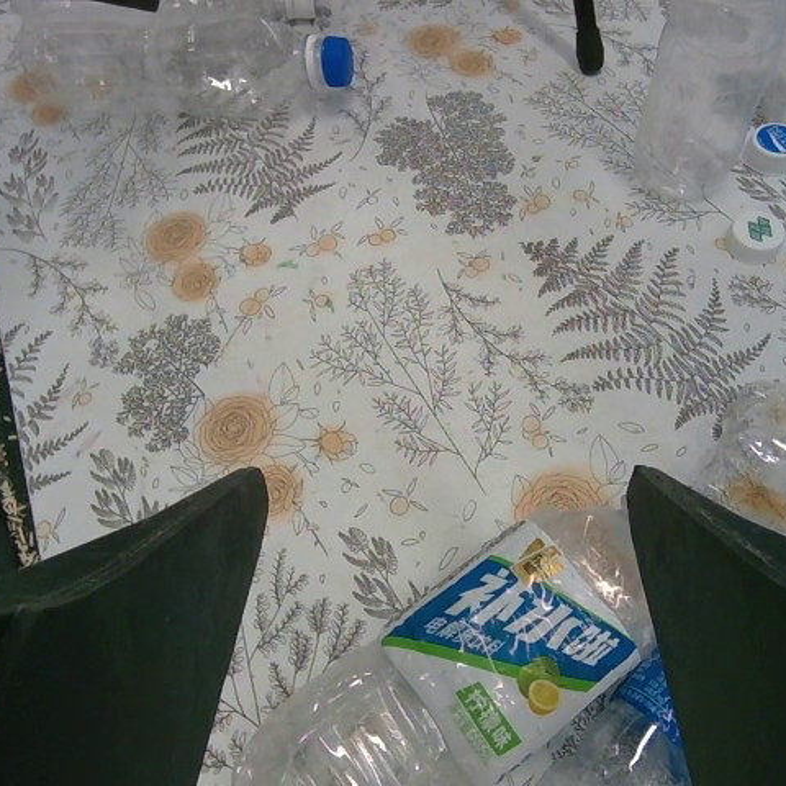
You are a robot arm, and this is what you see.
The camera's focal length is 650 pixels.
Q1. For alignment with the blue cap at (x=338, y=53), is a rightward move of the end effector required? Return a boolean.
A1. false

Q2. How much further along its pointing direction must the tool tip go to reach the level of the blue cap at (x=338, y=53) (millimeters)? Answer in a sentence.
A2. Counting only the direction the gripper points, the blue cap at (x=338, y=53) is ahead of the jaw tips by 351 millimeters.

